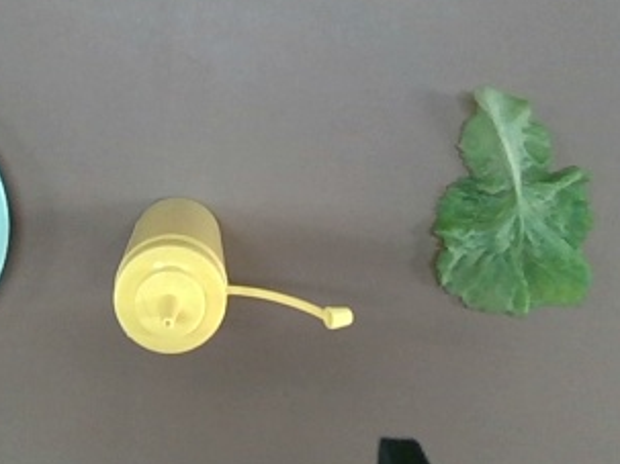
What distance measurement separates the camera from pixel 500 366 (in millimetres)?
634

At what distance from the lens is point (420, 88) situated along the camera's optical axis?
586mm

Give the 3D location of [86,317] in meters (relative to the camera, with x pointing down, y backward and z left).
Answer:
(0.065, -0.592, 0.170)

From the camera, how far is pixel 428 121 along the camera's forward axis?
0.592 m

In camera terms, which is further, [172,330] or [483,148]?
[483,148]

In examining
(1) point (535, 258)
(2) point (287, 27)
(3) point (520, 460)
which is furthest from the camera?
(3) point (520, 460)

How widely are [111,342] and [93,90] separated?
19.1cm

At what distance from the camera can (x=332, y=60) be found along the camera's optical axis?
575 mm

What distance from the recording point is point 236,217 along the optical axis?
0.589 metres

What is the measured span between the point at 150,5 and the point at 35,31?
0.086 metres

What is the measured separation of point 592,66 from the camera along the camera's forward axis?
0.596m

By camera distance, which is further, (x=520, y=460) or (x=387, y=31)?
(x=520, y=460)

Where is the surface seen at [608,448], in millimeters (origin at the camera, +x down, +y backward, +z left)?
(165, -655, -226)

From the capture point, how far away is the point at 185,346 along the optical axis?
43.4 cm

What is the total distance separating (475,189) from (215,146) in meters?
0.193

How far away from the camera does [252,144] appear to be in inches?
22.83

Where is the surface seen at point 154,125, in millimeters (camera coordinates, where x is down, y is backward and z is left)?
(-78, -569, 114)

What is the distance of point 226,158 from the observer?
58.0 centimetres

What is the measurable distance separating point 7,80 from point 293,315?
0.905 ft

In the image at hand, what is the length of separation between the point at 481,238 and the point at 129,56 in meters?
0.288

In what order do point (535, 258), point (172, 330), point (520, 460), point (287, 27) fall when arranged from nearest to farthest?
1. point (172, 330)
2. point (287, 27)
3. point (535, 258)
4. point (520, 460)

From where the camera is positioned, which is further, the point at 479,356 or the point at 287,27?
the point at 479,356

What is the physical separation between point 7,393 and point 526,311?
395mm
